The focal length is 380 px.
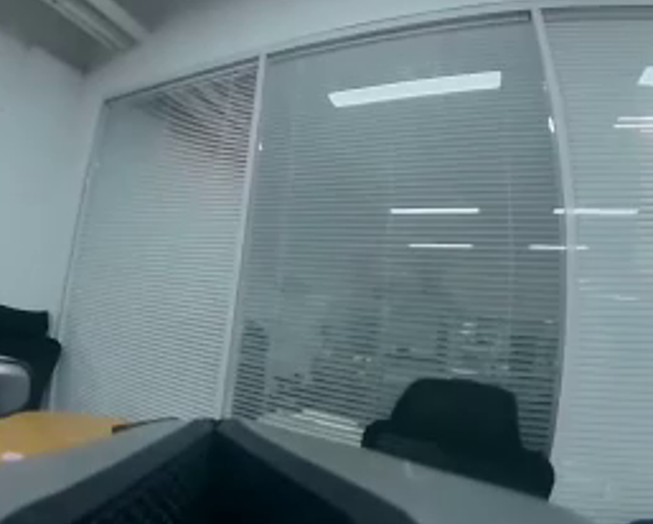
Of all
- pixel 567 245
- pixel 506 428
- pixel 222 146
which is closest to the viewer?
pixel 506 428

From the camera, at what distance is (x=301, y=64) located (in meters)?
1.533

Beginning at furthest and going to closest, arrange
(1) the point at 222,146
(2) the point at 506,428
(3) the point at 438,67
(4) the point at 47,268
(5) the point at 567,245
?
(4) the point at 47,268 > (1) the point at 222,146 > (3) the point at 438,67 > (5) the point at 567,245 > (2) the point at 506,428

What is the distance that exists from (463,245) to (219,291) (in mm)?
890

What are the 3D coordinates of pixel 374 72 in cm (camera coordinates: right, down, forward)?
(21.0, -71.7, 141.5)

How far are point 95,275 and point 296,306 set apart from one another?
1134mm

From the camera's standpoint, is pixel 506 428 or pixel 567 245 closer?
pixel 506 428

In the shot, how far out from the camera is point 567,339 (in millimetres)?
1063

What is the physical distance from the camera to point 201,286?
1.497 m

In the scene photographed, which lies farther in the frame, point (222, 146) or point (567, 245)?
point (222, 146)

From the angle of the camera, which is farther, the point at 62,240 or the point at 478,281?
the point at 62,240

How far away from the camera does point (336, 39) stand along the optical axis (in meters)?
1.465

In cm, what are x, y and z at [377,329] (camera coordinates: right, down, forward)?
(16.5, 21.4, 125.8)

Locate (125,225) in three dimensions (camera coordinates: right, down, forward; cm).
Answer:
(-98.4, -18.0, 171.4)

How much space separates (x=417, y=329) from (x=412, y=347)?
0.057 meters

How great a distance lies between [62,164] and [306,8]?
1.668 metres

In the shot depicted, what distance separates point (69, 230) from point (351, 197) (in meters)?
1.624

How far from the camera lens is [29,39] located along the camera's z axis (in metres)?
1.652

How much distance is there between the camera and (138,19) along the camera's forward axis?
201.0cm

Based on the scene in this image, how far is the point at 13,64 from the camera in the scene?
1579 millimetres

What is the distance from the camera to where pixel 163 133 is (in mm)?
1746

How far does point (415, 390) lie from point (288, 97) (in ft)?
3.921

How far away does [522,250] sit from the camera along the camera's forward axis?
115.9cm
